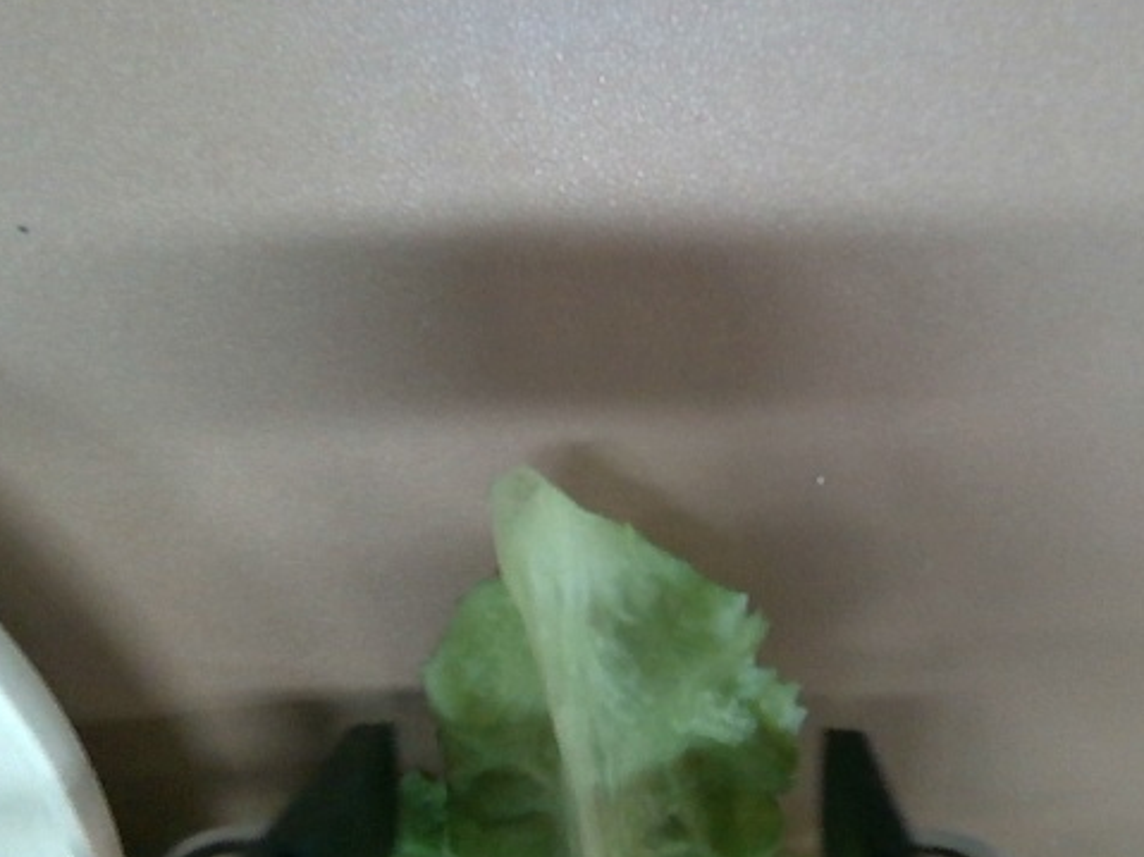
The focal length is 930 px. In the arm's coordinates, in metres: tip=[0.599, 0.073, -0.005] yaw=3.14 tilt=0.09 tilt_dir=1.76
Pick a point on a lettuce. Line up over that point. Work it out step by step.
Lettuce: at (600, 812)
Going straight down, the gripper lands at: (616, 767)
Offset right in the image ≈ -0.002 m
Offset up in the image ≈ 0.006 m, ignoring height (the point only appears below the landing spot because of the viewpoint)
Image right, in the arm's axes = (cos(yaw), sin(yaw)) = (cos(3.14), sin(3.14)) = (-1.000, 0.002)
Image up, in the arm's axes = (-sin(yaw), cos(yaw)) = (-0.002, -1.000)
Move = offset right × image right + offset up × image up = -0.002 × (-1.000, 0.002) + 0.006 × (-0.002, -1.000) = (0.002, -0.006) m
New position = tip + move = (0.599, 0.073) + (0.002, -0.006) = (0.601, 0.067) m
Distance to move = √(0.002² + (-0.006)²) = 0.006 m
Lined up before moving (within 0.02 m)? 0.006 < 0.02, so yes
